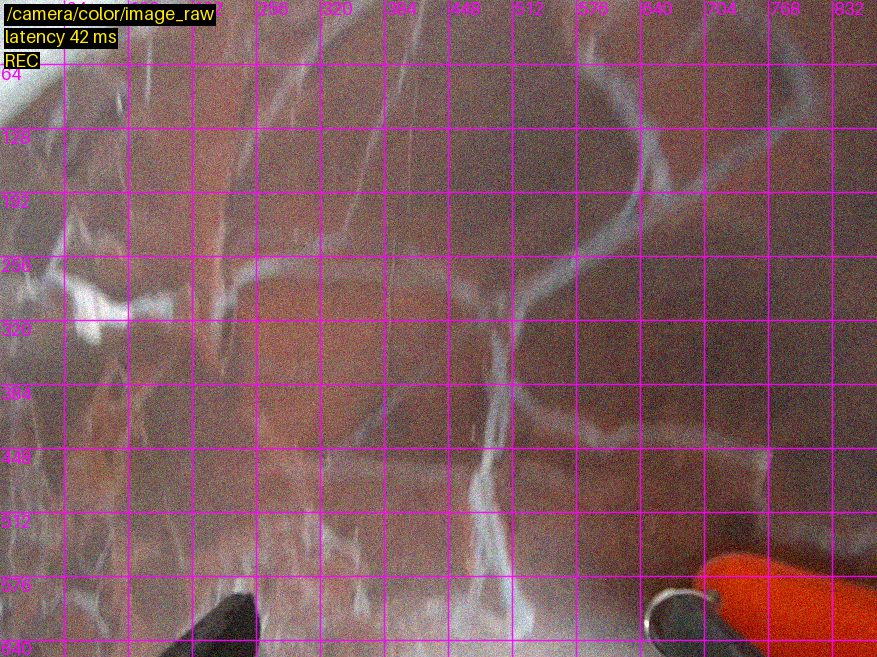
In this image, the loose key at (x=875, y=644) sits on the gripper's right.
